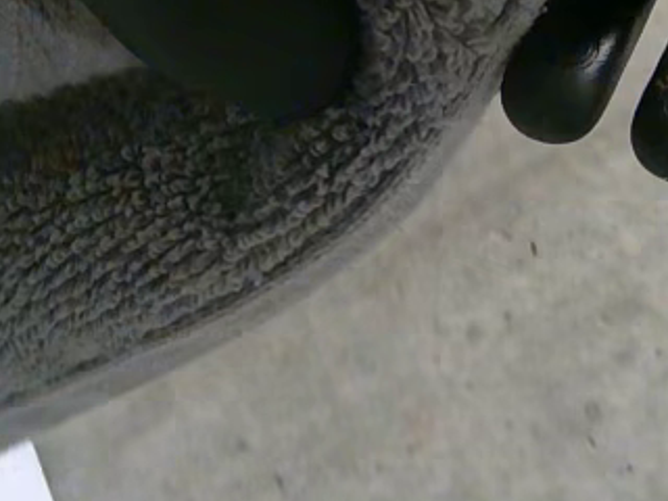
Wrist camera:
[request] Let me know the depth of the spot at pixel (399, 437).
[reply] 63.9 cm
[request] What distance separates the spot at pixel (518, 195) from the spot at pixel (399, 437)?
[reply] 20.7 cm
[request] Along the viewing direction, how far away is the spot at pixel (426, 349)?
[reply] 64.3 cm
